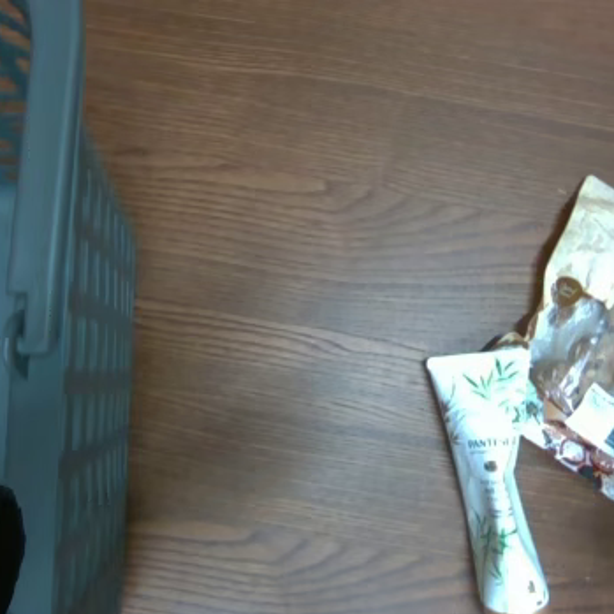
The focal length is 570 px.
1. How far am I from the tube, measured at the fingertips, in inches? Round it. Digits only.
14
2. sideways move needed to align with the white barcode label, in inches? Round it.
9 to the right
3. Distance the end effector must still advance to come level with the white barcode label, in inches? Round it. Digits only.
11
